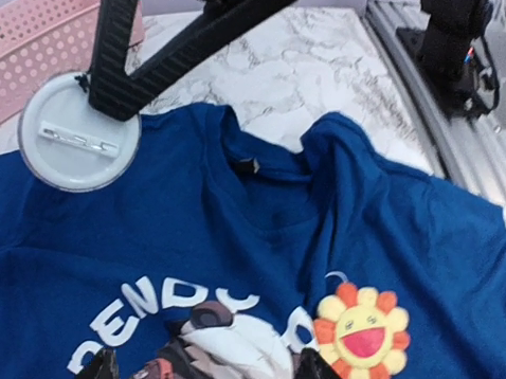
Q1. If the photo were mistakenly rotated 180 degrees and then flipped top-to-bottom, which side of centre would the white disc be on, left or right?
A1. Right

Q2. Starting at the middle of the photo, does the path to the white disc head away from or towards the right border?
A2. Away from

